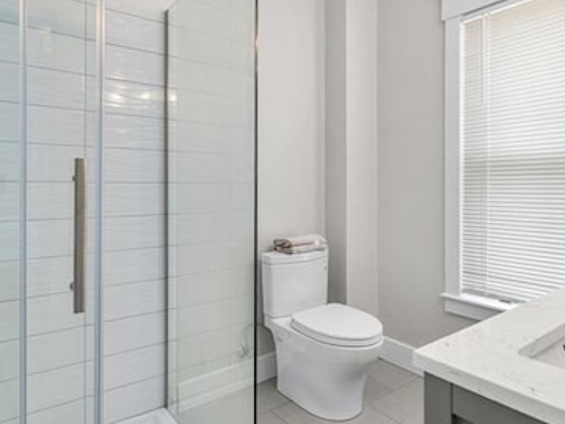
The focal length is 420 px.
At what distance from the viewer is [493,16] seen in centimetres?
196

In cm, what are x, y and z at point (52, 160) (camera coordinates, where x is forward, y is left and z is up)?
(156, 76, 17)

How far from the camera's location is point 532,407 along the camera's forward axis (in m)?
0.50

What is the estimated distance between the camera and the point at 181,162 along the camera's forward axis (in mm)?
1961

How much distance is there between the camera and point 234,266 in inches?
61.6

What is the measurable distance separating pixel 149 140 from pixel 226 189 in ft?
1.97

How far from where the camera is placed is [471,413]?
0.59 m

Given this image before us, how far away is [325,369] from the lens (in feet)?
6.23

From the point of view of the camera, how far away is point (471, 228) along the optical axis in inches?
83.0

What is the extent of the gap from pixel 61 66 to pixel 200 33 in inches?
21.3

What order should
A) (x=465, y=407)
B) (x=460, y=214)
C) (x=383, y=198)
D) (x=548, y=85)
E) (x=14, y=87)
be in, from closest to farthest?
(x=465, y=407) < (x=14, y=87) < (x=548, y=85) < (x=460, y=214) < (x=383, y=198)

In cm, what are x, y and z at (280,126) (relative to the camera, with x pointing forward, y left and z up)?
(245, -1, 50)

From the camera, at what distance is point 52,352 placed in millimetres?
1566

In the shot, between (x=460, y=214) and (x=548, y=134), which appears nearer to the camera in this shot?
(x=548, y=134)

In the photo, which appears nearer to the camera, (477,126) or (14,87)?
(14,87)

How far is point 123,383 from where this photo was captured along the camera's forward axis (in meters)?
2.01

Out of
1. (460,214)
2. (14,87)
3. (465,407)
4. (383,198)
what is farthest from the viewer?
(383,198)

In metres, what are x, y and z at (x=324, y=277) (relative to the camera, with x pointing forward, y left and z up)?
(2.33, -0.25, -0.36)

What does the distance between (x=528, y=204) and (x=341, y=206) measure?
1020 millimetres

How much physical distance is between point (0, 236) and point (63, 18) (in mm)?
758

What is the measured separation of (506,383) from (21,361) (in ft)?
4.37

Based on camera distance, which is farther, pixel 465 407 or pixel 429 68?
pixel 429 68

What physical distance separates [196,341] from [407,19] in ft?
6.73
